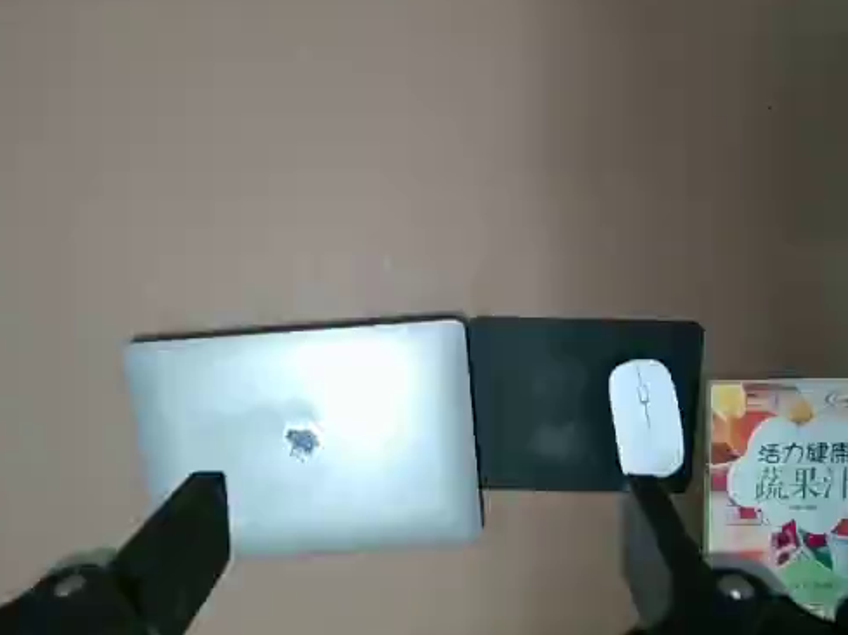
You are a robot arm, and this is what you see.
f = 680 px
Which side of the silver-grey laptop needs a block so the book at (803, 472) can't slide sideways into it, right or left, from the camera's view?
right
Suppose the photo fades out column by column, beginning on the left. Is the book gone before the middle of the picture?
no
